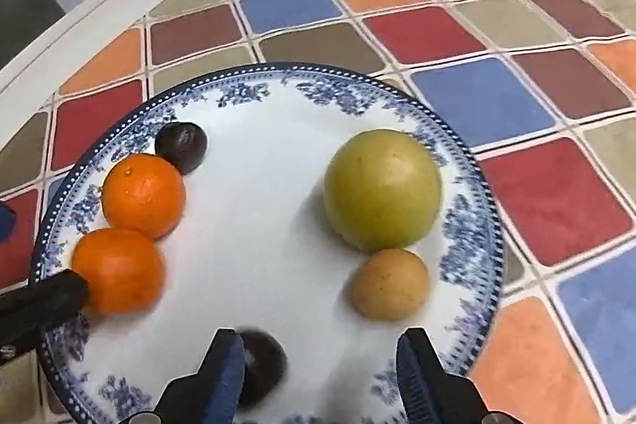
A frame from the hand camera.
To reach the plate at 251,254, the green fruit at 382,180 would have to move horizontally in the image, toward the left.
With respect to the small dark round fruit at 180,145, the green fruit at 382,180 is positioned to the right in the frame.
Sliding the plate at 251,254 over to the green fruit at 382,180 would move it in the image in this vertical direction: up.
the on-screen vertical direction for getting the small dark round fruit at 180,145 to the plate at 251,254 is down
